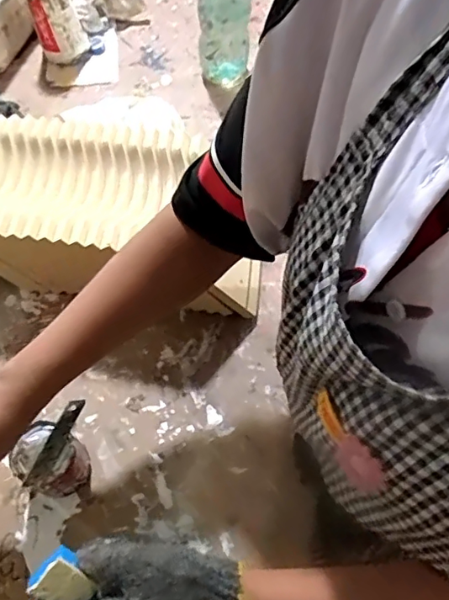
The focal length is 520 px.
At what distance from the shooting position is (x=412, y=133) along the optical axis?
0.836 feet

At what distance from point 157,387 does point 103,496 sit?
0.138 m

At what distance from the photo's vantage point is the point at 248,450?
56.7 centimetres

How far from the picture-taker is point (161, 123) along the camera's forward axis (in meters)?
0.798

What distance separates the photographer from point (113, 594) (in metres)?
0.365

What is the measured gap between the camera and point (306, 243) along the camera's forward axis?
35.0 centimetres

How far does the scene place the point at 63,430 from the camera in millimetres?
501

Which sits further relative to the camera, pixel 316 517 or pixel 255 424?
pixel 255 424

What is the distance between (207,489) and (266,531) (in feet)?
0.246

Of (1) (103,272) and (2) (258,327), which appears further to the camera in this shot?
(2) (258,327)

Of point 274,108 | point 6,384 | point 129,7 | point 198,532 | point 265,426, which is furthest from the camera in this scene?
point 129,7

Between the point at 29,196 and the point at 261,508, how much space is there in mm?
452

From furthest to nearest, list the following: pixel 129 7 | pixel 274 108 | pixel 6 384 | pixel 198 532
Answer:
pixel 129 7 > pixel 198 532 > pixel 6 384 > pixel 274 108

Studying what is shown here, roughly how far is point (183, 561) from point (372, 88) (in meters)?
0.336

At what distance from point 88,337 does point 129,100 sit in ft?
1.722

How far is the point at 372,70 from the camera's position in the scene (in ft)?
0.905

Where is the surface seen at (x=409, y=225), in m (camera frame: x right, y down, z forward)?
(0.083, -0.033, 0.242)

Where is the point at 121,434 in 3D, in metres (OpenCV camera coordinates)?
(-0.119, 0.155, 0.578)

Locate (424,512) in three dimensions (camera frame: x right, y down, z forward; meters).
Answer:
(0.117, 0.125, 0.304)

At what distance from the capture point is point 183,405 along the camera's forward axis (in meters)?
0.599

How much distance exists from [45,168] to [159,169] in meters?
0.149

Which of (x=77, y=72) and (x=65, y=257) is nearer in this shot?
(x=65, y=257)

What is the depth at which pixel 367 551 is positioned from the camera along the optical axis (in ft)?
1.652
